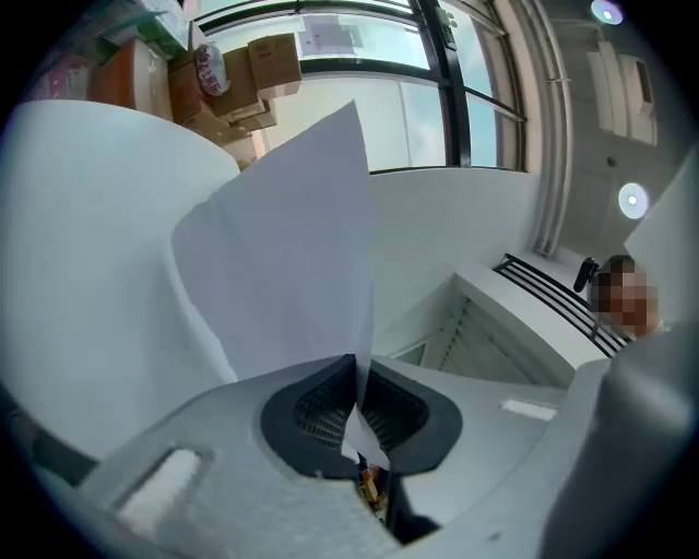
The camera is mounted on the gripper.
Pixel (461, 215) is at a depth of 1.38 metres.
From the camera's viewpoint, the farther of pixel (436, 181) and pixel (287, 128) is pixel (436, 181).
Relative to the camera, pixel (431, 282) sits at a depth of 1.72 metres.
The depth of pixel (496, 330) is 1.57 metres.
